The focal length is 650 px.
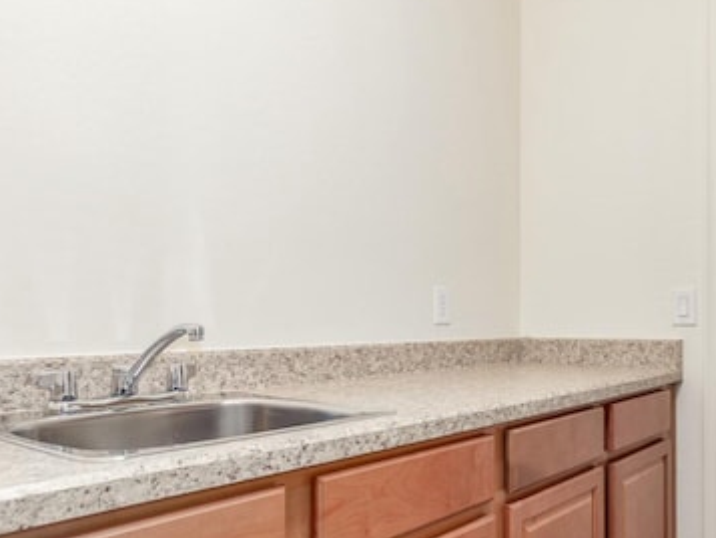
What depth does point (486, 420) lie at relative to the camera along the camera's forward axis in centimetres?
117

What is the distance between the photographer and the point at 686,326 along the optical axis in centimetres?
190

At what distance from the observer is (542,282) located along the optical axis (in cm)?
230

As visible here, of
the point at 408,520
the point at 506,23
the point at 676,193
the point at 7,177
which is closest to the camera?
the point at 408,520

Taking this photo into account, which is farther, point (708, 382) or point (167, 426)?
point (708, 382)

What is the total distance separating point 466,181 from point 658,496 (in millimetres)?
1182

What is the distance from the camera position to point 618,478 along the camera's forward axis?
159 centimetres

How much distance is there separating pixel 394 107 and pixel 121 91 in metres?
0.81

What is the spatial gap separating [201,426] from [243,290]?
0.35 meters

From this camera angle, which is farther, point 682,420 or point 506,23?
point 506,23

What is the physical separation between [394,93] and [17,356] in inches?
47.9

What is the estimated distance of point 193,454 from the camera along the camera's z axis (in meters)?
0.79

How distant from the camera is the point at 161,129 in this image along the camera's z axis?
1.48 m

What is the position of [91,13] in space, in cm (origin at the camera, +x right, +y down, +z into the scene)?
(-51, -50, 139)

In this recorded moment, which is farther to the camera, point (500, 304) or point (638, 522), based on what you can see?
point (500, 304)

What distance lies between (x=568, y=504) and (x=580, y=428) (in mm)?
176

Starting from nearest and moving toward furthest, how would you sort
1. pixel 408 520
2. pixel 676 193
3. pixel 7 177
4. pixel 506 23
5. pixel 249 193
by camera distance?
1. pixel 408 520
2. pixel 7 177
3. pixel 249 193
4. pixel 676 193
5. pixel 506 23

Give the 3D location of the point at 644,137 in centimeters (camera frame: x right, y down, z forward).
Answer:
(96, -44, 206)

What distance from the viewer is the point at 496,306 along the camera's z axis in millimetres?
2258

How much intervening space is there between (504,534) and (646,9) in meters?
1.78

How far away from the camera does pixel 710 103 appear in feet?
6.24

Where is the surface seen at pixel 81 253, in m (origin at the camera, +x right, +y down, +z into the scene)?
(-0.52, -0.03, 1.35)

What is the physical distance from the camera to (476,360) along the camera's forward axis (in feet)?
6.94
